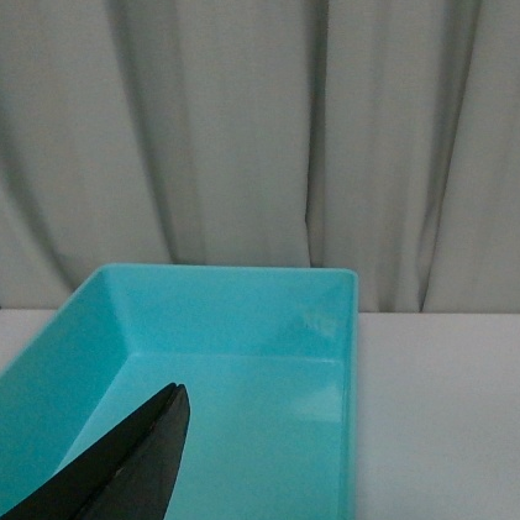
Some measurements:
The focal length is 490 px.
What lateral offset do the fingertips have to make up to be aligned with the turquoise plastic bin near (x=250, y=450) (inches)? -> 3.0 left
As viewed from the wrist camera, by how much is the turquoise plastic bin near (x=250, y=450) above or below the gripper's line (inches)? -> 9.8 down
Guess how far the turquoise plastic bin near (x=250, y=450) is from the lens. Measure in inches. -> 15.8
